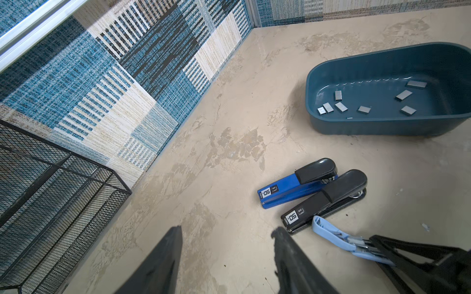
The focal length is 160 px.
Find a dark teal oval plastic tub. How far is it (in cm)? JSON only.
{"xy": [372, 77], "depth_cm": 37.3}
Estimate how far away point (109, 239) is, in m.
0.47
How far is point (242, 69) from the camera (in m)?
0.62
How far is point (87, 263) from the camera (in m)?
0.46
